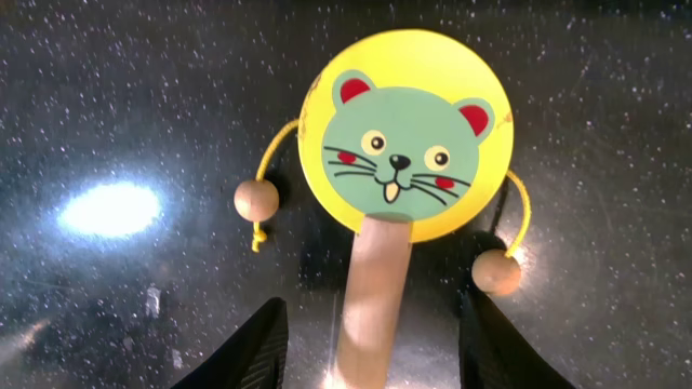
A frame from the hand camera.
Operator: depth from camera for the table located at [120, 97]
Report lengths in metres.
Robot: 0.101 metres
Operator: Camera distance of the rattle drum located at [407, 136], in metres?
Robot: 0.081 metres
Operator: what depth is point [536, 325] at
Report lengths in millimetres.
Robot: 101 millimetres
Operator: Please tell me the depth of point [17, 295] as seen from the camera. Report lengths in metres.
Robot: 0.127 metres
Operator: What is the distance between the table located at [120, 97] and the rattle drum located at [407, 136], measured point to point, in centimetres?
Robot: 8.3 centimetres
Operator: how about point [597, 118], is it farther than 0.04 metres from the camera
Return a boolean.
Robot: True
